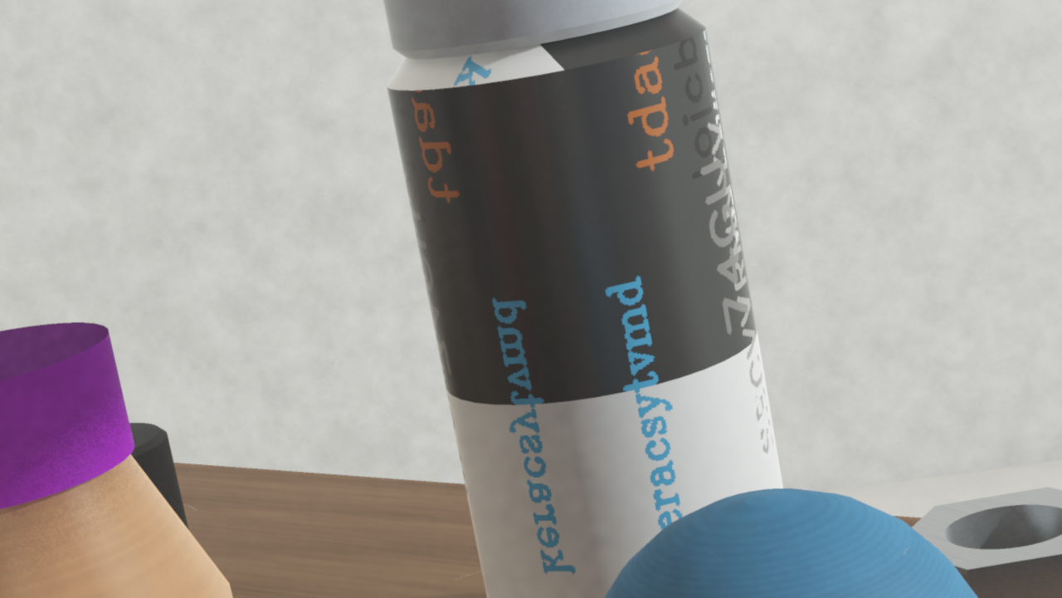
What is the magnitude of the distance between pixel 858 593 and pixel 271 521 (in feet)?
1.090

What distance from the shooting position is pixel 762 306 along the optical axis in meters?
3.441

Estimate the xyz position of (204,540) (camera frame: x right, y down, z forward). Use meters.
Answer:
(-0.084, 0.062, 0.591)

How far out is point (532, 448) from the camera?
432mm

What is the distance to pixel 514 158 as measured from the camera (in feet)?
1.370

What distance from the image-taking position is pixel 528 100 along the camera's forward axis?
415mm

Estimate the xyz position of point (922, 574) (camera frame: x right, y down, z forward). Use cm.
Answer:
(5.0, 3.5, 29.1)

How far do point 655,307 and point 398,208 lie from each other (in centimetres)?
307.4

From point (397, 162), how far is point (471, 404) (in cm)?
304.6

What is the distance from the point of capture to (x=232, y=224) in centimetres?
353.1

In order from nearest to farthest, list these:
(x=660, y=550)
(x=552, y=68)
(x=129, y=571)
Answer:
(x=129, y=571), (x=660, y=550), (x=552, y=68)

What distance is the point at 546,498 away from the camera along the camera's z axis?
433 millimetres

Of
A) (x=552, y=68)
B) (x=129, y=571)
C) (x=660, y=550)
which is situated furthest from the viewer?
(x=552, y=68)

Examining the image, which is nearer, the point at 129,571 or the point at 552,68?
the point at 129,571

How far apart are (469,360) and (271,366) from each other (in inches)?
124.57

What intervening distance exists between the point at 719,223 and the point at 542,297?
0.125 feet

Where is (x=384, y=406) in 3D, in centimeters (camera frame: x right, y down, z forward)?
(-22.7, 16.7, 356.3)

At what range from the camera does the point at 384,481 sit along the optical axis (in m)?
0.615

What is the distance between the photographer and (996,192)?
3.353 metres

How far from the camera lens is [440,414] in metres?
3.553

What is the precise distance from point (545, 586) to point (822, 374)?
3.045 meters

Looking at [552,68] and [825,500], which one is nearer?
[825,500]

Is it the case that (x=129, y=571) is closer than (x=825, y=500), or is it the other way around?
(x=129, y=571)
